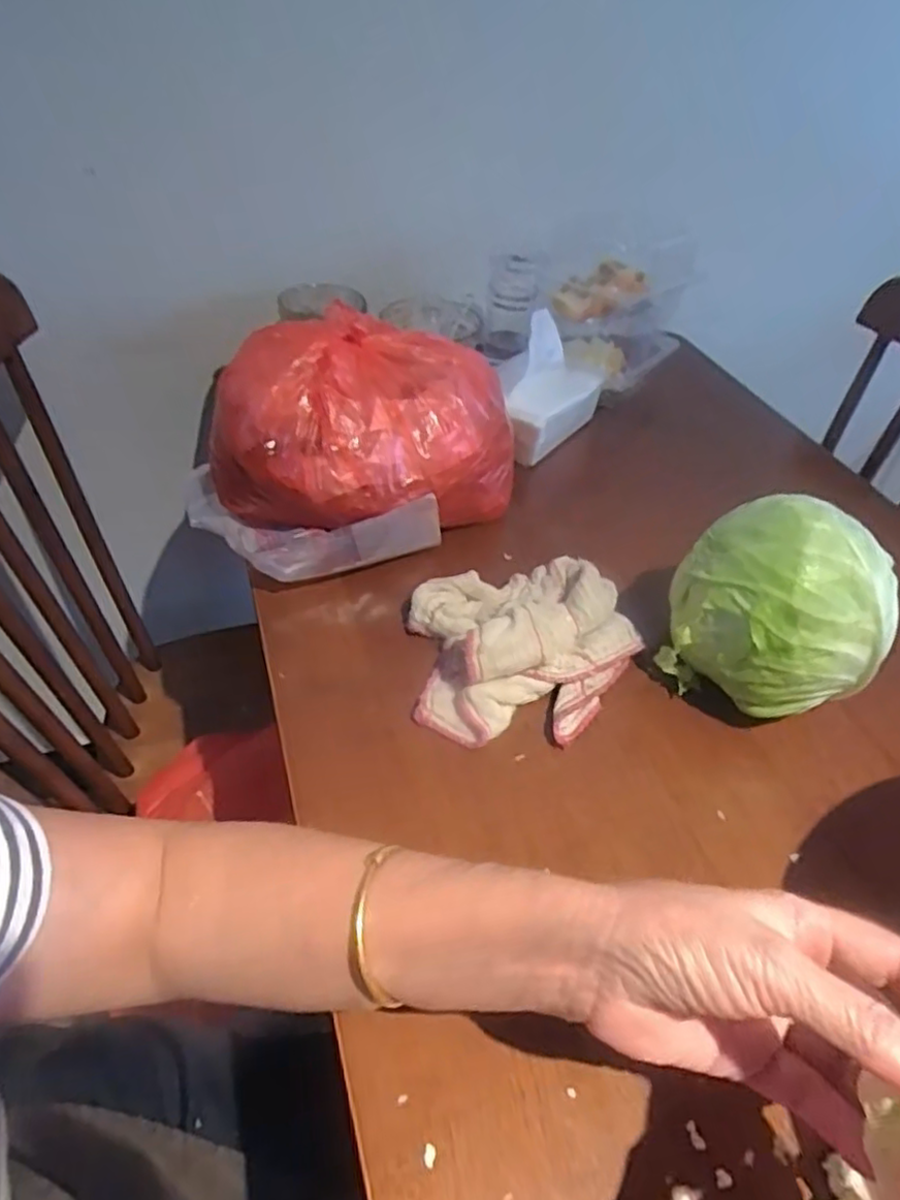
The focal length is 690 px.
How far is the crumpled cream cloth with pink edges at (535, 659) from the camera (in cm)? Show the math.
Endpoints: (408, 631), (637, 631)
Real size ≈ 15.6 cm
Size in the image = 637 - 408 = 229 px
Depth = focal length · real size / size in the image = 690 · 15.6 / 229 = 47.0 cm
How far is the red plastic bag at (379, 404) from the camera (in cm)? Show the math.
Endpoints: (210, 435), (514, 435)
Real size ≈ 23.8 cm
Size in the image = 514 - 210 = 304 px
Depth = focal length · real size / size in the image = 690 · 23.8 / 304 = 54.0 cm
